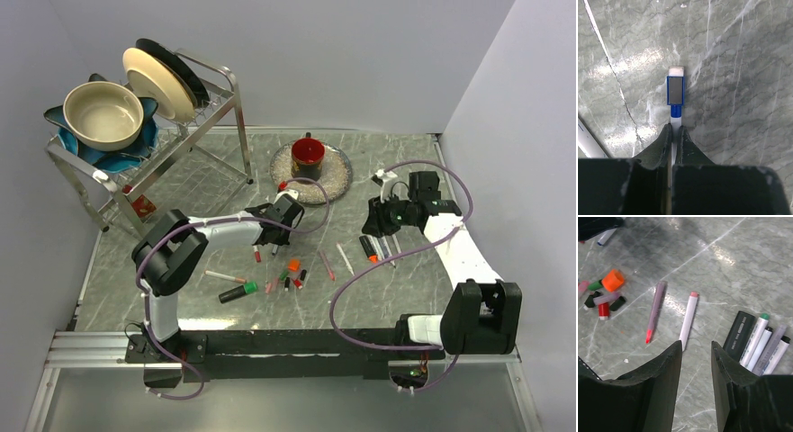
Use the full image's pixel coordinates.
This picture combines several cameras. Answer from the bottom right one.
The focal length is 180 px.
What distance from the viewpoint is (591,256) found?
0.331 metres

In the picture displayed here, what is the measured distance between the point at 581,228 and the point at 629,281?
0.093m

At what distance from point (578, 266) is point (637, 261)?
0.429 feet

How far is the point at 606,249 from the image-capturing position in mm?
316

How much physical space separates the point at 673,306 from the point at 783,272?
164 mm

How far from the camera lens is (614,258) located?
0.313 m

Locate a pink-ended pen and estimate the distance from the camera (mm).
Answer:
[688,322], 271 mm

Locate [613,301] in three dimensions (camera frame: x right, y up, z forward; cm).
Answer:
(-12.6, 4.0, 32.4)

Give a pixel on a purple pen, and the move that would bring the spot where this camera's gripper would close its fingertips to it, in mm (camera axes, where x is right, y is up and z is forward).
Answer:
[655,308], offset (-57, 43, 143)

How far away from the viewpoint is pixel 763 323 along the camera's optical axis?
0.733 feet

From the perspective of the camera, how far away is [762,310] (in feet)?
0.763

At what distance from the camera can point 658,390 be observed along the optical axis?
81 mm

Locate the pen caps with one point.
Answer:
(613, 280)

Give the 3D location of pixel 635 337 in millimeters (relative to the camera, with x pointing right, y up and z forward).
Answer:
(-88, -23, 318)

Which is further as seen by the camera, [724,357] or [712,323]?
[712,323]

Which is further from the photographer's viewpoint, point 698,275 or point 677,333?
point 677,333

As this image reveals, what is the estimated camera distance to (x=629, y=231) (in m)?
0.295

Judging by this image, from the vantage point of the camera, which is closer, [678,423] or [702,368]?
[702,368]

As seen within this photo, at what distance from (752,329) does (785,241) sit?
0.121 metres

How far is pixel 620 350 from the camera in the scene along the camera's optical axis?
1.093 feet
